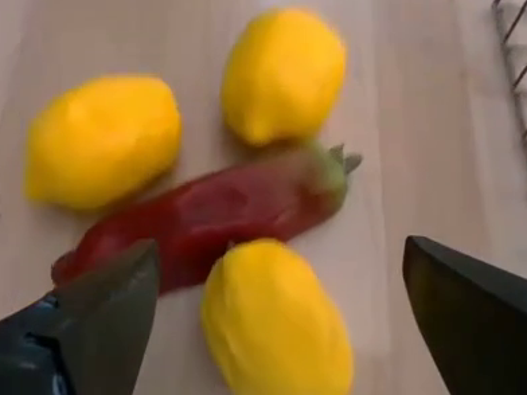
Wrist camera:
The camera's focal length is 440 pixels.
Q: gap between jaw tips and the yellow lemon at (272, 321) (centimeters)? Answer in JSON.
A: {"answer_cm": 4.2}
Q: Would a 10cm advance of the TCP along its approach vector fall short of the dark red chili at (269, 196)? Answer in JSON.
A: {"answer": false}
